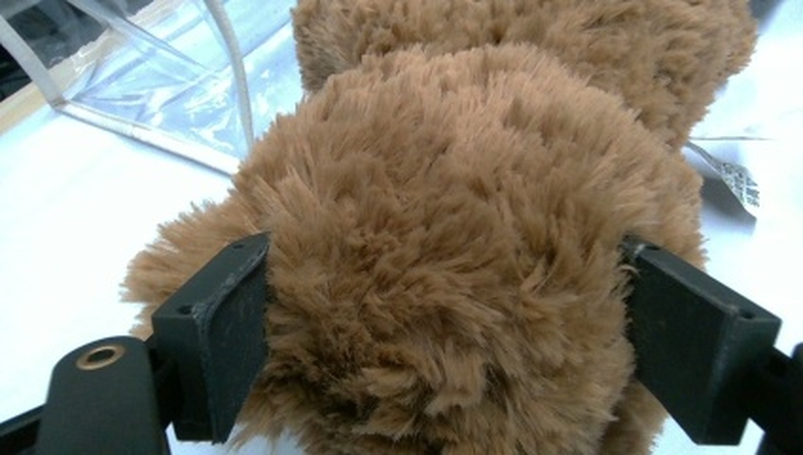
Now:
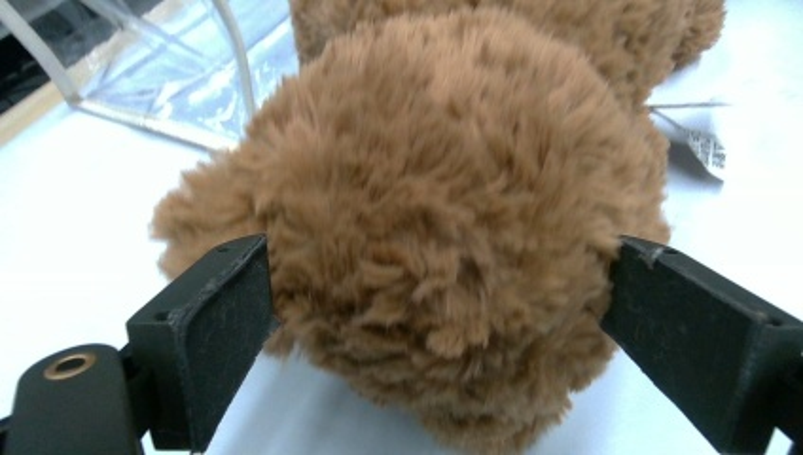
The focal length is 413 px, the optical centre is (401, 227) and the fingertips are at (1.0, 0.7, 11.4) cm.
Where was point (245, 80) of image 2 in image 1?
[241, 91]
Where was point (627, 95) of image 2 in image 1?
[668, 142]
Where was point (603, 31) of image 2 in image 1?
[644, 71]
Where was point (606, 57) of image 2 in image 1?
[647, 101]
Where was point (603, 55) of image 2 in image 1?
[643, 99]
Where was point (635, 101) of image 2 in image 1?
[674, 147]
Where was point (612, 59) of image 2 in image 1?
[653, 103]
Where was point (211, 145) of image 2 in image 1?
[202, 158]
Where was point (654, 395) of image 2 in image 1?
out of view
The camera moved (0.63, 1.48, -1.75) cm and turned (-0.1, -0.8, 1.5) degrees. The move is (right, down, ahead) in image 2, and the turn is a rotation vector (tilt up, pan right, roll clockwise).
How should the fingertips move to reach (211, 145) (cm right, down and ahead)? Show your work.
Same point in image 1: (202, 158)
Lens distortion: small
Without the rotation = (202, 158) rotated by (0.1, 0.8, -1.5) degrees = (207, 163)
Parallax in y = 163 - 145 = 18 px
Pixels from centre = 163 - 227 = -64 px
Depth = (focal length · move down - pixels from centre · move ahead) / parallax = (413 · 1.48 - (-64) · (-1.75)) / 18 = (611.24 - 112) / 18 = 499.24 / 18 = 27.7 cm
Right of the camera ≈ -12.9 cm
Down from the camera ≈ -5.6 cm
Offset = (right, down, depth) - fingertips = (-12.9, -5.6, 27.7) - (1.0, 0.7, 11.4) = (-13.9, -6.3, 16.3) cm
Would the fingertips close on that exact spot? no
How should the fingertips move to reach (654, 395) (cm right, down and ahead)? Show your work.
Same point in image 1: out of view, so can't triangulate
Depth by eye ≈ 15.7 cm
Right of the camera = (x - centre x) · depth / focal length = (654 - 401) · 15.7 / 413 = 9.6 cm
Down from the camera = (y - centre y) · depth / focal length = (395 - 227) · 15.7 / 413 = 6.4 cm
Offset = (right, down, depth) - fingertips = (9.6, 6.4, 15.7) - (1.0, 0.7, 11.4) = (8.6, 5.7, 4.3) cm
Would the fingertips close on that exact spot? no
